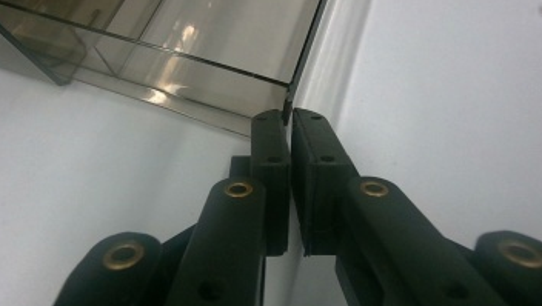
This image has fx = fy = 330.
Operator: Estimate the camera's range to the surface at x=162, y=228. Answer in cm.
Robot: Approx. 10.5 centimetres
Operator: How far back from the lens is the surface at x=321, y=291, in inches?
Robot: Approx. 3.8 inches
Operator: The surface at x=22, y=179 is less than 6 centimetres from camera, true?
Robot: No
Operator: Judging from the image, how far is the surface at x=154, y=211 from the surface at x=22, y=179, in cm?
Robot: Approx. 4.9 centimetres
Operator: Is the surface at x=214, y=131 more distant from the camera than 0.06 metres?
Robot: Yes
